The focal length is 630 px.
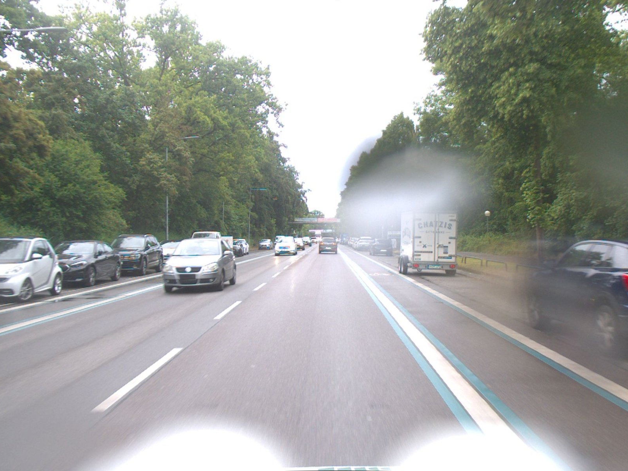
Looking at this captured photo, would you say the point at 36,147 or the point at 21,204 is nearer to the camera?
the point at 36,147

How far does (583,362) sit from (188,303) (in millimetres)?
9035

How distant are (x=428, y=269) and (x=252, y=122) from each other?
30.2m

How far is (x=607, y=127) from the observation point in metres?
31.3

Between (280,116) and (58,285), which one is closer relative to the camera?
(58,285)

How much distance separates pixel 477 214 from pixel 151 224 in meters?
34.1

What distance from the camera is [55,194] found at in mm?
27248

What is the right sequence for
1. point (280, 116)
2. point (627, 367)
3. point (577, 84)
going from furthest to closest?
point (280, 116) → point (577, 84) → point (627, 367)

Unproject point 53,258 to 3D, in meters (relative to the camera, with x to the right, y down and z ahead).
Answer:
(-7.12, 0.61, 17.61)

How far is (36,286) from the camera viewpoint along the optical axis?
53.9 ft

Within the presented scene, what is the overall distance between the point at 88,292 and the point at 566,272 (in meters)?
13.7

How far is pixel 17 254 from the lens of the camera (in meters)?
17.4

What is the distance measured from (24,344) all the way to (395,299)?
28.4 ft

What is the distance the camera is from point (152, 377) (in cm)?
664

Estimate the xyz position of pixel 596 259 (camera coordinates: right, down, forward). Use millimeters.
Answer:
(4090, 329, 9064)

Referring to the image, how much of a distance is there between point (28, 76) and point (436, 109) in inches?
1118

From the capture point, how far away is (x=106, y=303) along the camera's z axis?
15124 millimetres

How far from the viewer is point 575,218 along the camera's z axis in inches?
1200

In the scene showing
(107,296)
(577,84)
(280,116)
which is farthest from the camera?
(280,116)

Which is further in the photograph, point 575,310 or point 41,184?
point 41,184

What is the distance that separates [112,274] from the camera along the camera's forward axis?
2329cm

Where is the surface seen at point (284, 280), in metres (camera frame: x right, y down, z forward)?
(-1.01, 1.45, 21.63)

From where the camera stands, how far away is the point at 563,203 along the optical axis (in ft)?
98.7
